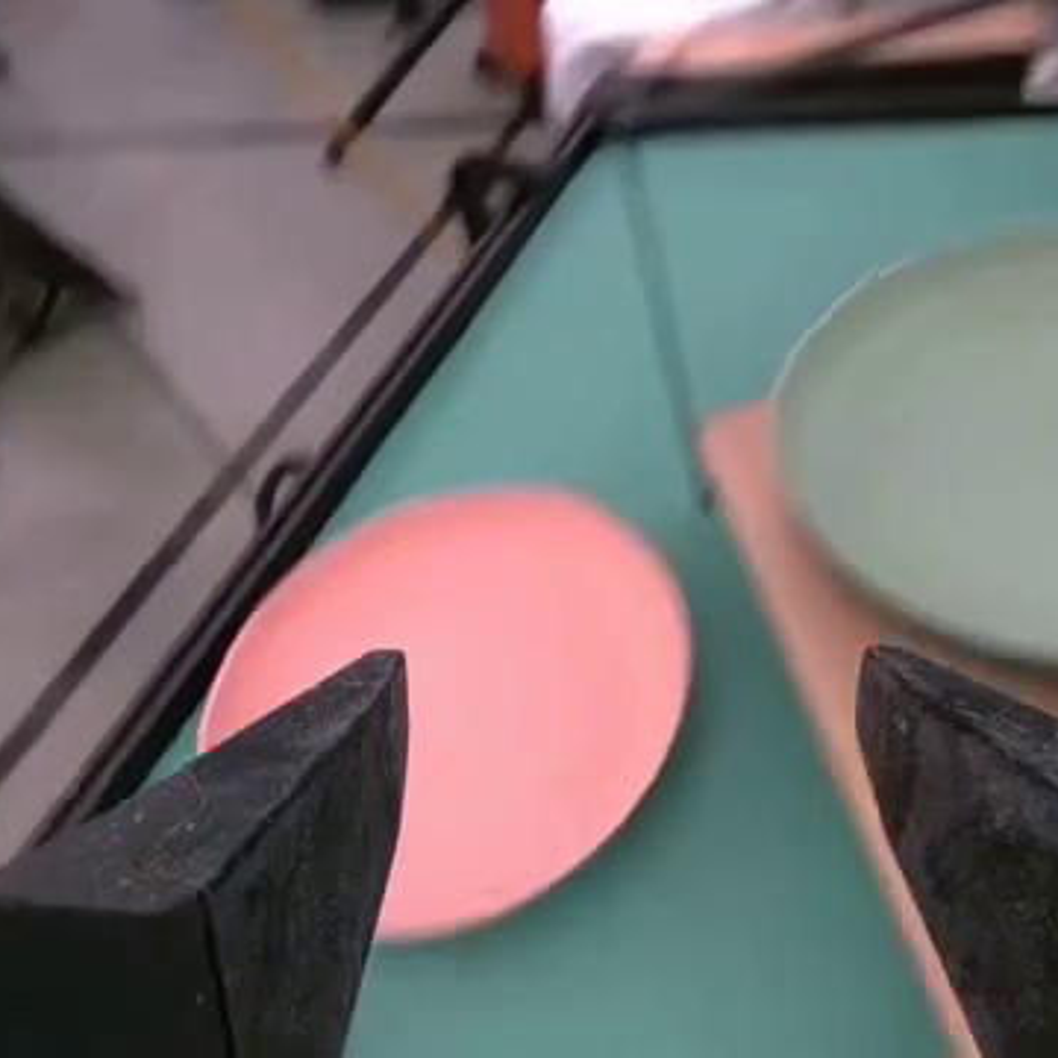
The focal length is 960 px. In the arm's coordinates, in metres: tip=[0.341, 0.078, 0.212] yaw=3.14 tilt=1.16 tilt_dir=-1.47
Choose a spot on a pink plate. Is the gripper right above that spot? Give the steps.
Pink plate: at (501, 583)
Spot straight below the gripper: below the picture
Offset right in the picture ≈ -0.082 m
Offset up in the picture ≈ 0.215 m
Picture right, in the arm's axes = (cos(yaw), sin(yaw)) = (cos(3.14), sin(3.14)) = (-1.000, 0.002)
Picture up, in the arm's axes = (-sin(yaw), cos(yaw)) = (-0.002, -1.000)
Move = offset right · picture right + offset up · picture up = -0.082 · (-1.000, 0.002) + 0.215 · (-0.002, -1.000) = (0.082, -0.215) m
New position = tip + move = (0.341, 0.078) + (0.082, -0.215) = (0.423, -0.137) m
Distance to move = √(0.082² + (-0.215)²) = 0.230 m
Lined up (within 0.02 m)? 0.230 ≥ 0.02, so no
